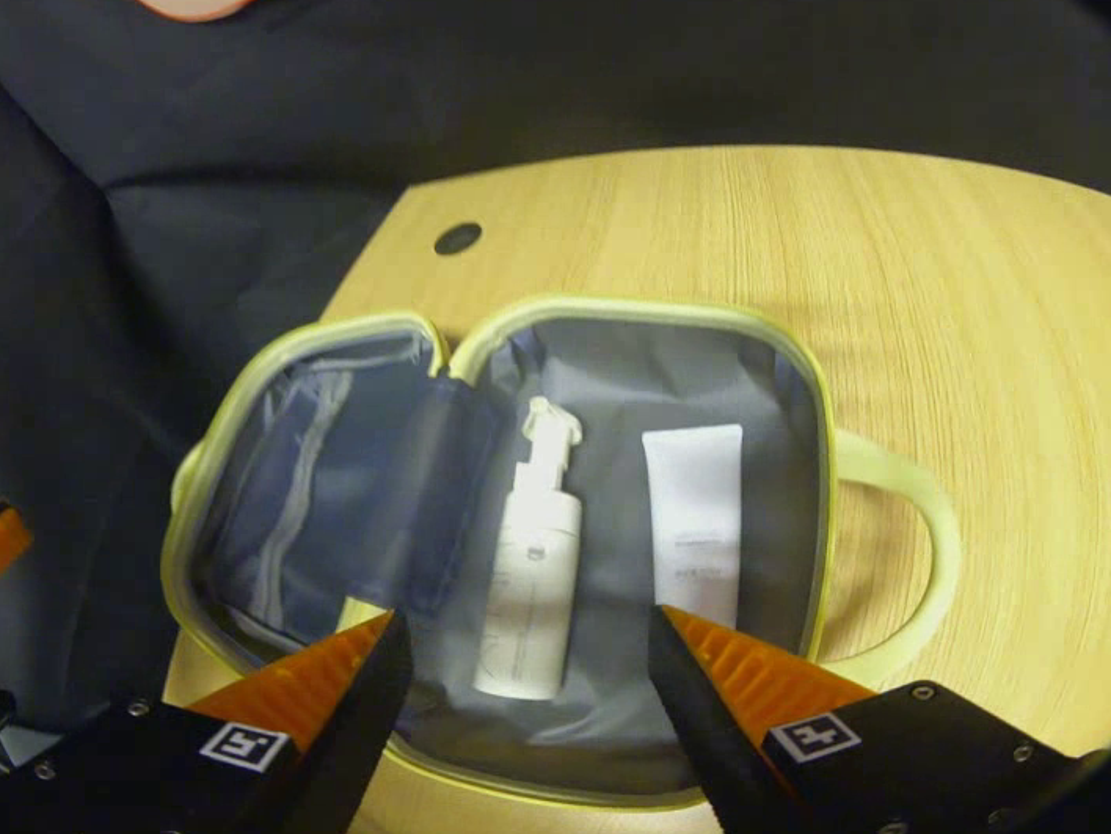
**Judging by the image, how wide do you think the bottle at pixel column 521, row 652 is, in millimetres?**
42

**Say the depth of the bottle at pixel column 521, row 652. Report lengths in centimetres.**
21.8

